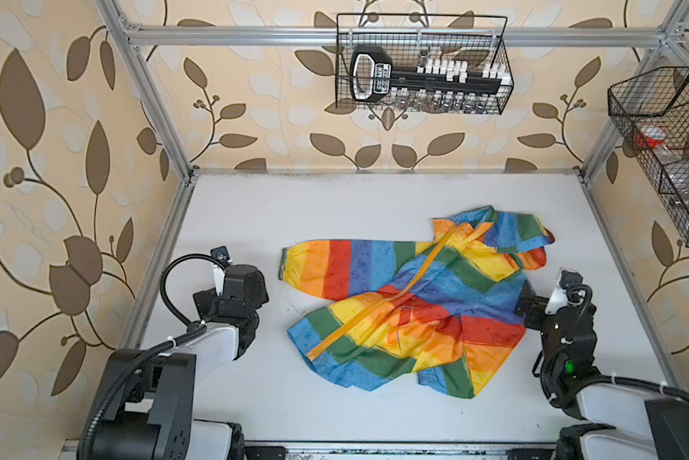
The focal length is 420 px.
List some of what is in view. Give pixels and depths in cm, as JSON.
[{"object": "red lidded clear container", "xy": [649, 136], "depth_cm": 81.9}, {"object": "black white tool in basket", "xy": [373, 76], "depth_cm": 84.9}]
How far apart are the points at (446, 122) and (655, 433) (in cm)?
82.8
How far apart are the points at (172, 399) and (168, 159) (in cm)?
89.5
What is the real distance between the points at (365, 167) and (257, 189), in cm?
32.1
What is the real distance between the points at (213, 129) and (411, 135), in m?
0.544
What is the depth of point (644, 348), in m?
0.901
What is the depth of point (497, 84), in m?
0.844
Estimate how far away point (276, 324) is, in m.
0.894
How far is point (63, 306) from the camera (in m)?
0.771
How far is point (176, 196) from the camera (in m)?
1.240
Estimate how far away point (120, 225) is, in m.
0.969
